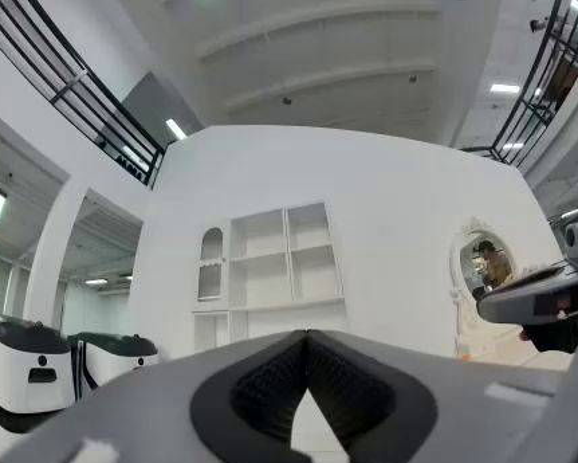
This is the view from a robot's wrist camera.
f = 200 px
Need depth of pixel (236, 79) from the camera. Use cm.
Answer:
402.8 centimeters
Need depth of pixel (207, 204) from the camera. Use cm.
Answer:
197.6 centimeters
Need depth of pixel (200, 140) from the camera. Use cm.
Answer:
260.9 centimeters
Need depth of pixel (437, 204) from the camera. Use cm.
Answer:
132.4 centimeters
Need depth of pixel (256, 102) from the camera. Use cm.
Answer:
452.0 centimeters
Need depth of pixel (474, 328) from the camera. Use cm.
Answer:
90.2 centimeters
